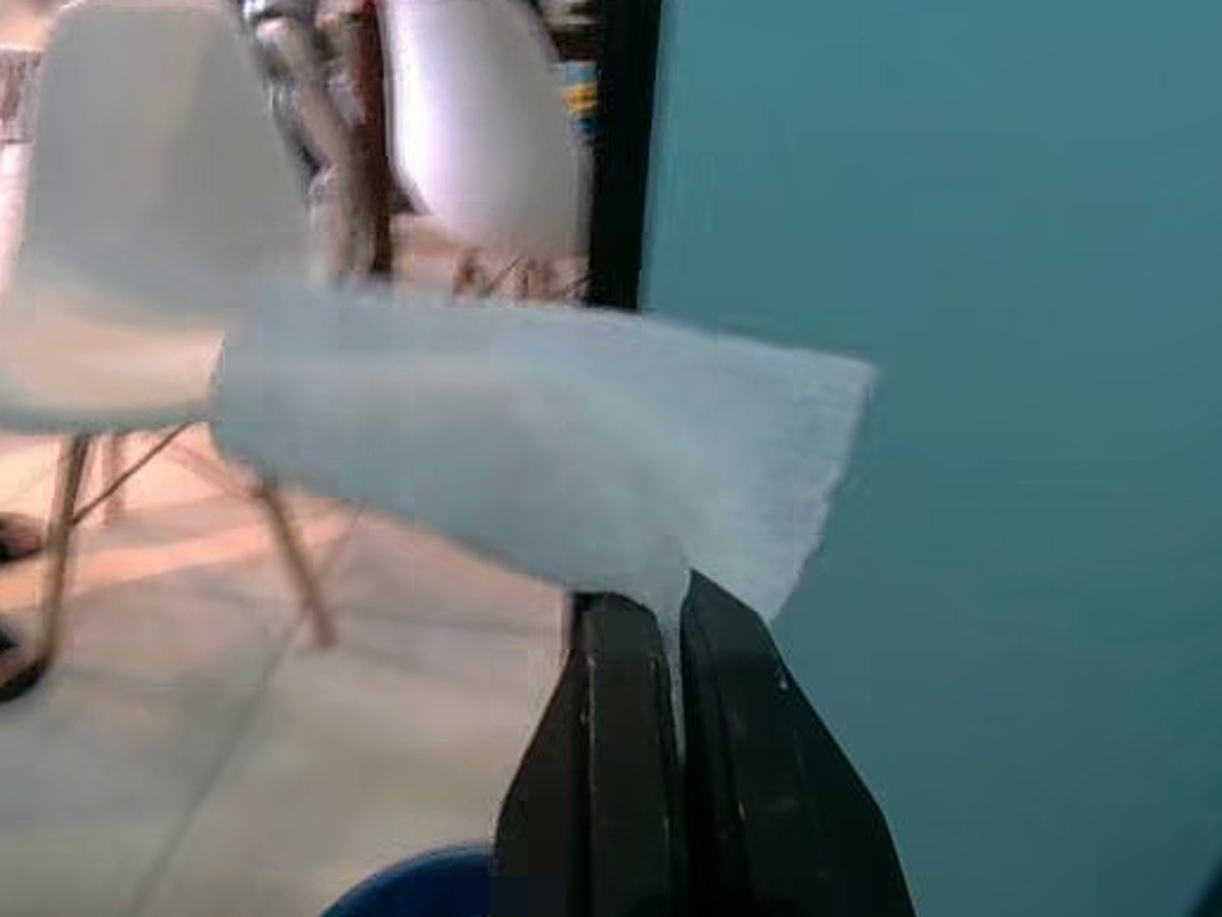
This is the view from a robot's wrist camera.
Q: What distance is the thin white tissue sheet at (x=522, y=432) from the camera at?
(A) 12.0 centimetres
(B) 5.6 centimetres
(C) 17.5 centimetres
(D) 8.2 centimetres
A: (A)
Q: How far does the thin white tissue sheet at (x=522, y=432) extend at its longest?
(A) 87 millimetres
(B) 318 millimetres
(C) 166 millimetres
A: (A)
